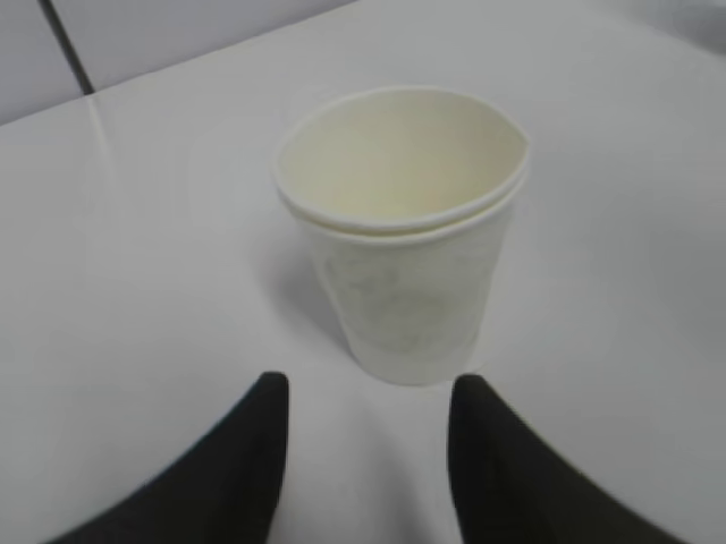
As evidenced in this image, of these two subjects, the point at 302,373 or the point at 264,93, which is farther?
the point at 264,93

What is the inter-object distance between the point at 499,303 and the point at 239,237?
0.345ft

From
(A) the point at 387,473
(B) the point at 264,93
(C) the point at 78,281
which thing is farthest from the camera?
(B) the point at 264,93

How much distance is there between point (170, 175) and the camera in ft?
0.85

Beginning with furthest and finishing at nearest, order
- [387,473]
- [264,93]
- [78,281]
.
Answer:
[264,93], [78,281], [387,473]

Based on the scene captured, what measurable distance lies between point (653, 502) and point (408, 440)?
65mm

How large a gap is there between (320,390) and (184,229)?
0.326 feet

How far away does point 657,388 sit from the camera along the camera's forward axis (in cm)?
17.2

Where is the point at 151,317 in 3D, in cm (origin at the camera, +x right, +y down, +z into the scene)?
(-7.5, 2.1, 19.5)

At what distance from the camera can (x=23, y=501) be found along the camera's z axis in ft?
0.48

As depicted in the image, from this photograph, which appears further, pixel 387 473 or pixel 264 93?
pixel 264 93

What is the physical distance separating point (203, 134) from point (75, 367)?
145 mm

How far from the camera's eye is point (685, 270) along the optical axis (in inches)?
8.32

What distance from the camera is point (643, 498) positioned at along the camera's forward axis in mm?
148

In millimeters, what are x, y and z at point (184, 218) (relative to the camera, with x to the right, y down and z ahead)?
(-77, -16, 236)

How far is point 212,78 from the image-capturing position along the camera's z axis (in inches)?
13.13

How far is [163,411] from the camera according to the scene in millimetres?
167

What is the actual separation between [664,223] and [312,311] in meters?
0.15

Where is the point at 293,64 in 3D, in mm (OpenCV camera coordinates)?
(-46, -120, 348)

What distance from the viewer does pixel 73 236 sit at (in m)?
0.23

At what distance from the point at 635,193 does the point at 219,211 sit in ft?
0.60

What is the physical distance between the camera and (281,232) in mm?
227
